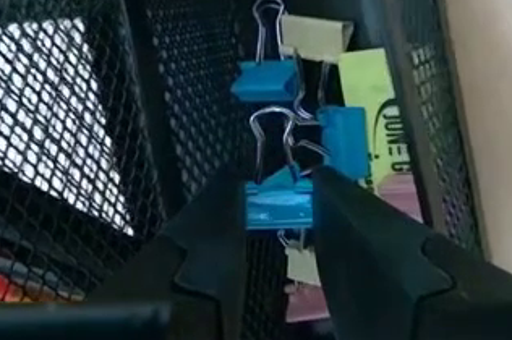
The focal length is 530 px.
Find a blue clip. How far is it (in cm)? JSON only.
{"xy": [342, 120], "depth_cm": 12.4}
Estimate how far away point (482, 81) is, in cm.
10.4
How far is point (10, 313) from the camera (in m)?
0.035
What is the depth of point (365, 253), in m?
0.073
